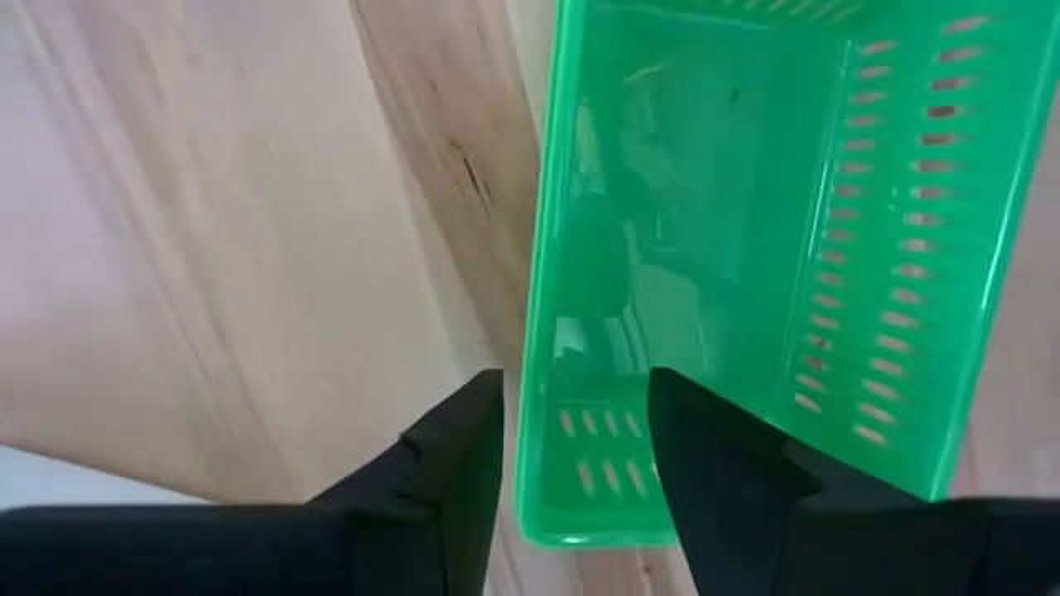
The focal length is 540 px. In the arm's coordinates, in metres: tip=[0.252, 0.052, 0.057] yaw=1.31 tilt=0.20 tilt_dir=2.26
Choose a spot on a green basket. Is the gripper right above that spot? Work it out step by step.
Green basket: at (792, 139)
Where the gripper would land: (541, 323)
Offset right in the picture ≈ 0.083 m
Offset up in the picture ≈ 0.058 m
Picture right, in the arm's axes = (cos(yaw), sin(yaw)) = (cos(1.31), sin(1.31)) = (0.258, 0.966)
Picture up, in the arm's axes = (-sin(yaw), cos(yaw)) = (-0.966, 0.258)
Move = offset right × picture right + offset up × picture up = 0.083 × (0.258, 0.966) + 0.058 × (-0.966, 0.258) = (-0.035, 0.095) m
Target = tip + move = (0.252, 0.052) + (-0.035, 0.095) = (0.217, 0.147) m
Length of the move = √((-0.035)² + 0.095²) = 0.101 m
Lined up (within 0.02 m)? 0.101 ≥ 0.02, so no
